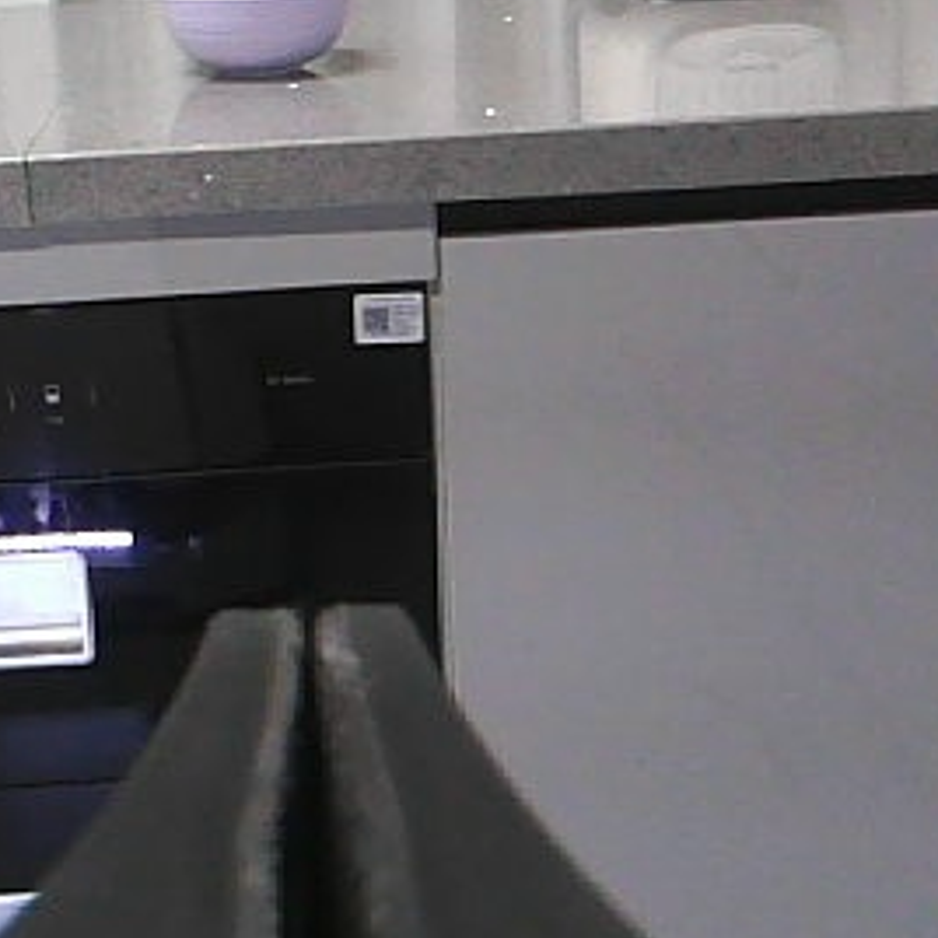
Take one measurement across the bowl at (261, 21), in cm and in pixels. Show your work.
True size ~ 11.1 cm
Edge pixels: (172, 29), (343, 14)
Apparent size = sqrt((343 - 172)**2 + (29 - 14)**2) = 172 px
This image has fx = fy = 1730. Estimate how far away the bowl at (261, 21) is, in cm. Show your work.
Depth = focal length * true size / apparent size = 1730 * 11.1 / 172 = 111.6 cm
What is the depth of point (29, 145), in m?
0.981
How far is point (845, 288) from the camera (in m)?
0.988
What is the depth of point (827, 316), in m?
0.994
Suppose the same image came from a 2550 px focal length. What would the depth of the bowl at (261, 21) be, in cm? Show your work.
Depth = focal length * true size / apparent size = 2550 * 11.1 / 172 = 164.6 cm
